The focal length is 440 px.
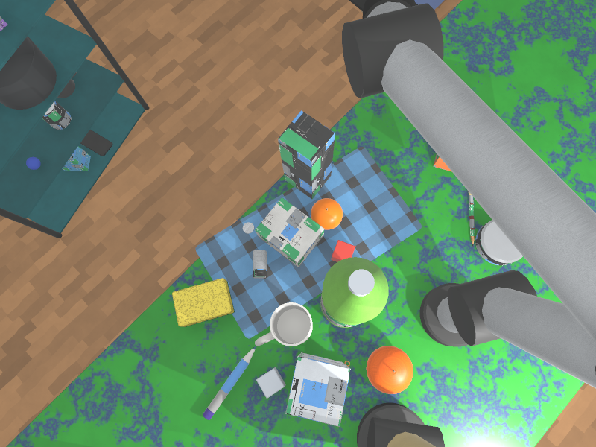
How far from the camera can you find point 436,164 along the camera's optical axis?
34.13 inches

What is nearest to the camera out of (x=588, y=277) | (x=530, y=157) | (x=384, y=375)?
(x=588, y=277)

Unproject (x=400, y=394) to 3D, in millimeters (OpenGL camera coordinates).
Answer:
(180, -300, -775)

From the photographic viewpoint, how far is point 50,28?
1.408 m

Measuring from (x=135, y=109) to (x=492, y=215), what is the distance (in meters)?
1.685

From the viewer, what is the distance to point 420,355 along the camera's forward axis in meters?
0.791

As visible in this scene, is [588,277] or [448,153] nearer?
[588,277]

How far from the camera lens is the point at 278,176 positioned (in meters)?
1.703

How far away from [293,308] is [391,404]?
0.231m

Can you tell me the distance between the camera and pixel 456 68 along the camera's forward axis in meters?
0.935

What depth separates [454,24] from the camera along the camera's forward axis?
963mm

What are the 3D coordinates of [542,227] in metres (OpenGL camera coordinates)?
(0.196, -0.003, -0.354)

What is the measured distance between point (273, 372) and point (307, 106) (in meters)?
1.252

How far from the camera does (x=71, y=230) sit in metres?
1.678

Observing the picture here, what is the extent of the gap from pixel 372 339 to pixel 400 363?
0.087 metres

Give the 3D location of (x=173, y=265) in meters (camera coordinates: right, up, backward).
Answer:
(-0.461, -0.155, -1.629)

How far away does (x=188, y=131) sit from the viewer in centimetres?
176.6

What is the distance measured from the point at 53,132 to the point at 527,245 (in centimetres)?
161.3

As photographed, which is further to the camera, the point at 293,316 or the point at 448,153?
the point at 293,316

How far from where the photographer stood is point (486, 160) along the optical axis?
1.278ft

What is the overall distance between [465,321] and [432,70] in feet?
1.113

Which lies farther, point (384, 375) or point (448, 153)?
point (384, 375)

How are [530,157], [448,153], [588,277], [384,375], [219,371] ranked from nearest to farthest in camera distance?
[588,277], [530,157], [448,153], [384,375], [219,371]
